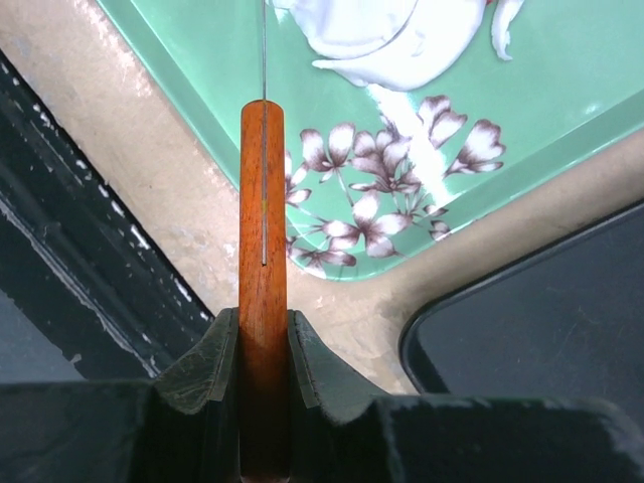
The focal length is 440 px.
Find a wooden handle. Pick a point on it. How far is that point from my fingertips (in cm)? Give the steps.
Where the fingertips would meet: pixel (266, 325), depth ≈ 14.8 cm
Wooden handle: pixel (262, 377), depth ≈ 11.6 cm
Forward = object depth − fingertip depth = 11.6 − 14.8 = -3.2 cm
Right of the fingertips ≈ -0.1 cm
Down from the fingertips ≈ 0.8 cm
Total distance = √(forward² + right² + down²) = √((-3.2)² + (-0.1)² + 0.8²) = 3.3 cm
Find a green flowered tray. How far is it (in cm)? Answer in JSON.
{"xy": [410, 161], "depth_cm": 25.0}
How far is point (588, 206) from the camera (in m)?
0.25
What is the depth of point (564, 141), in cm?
23.8
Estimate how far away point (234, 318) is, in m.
0.13
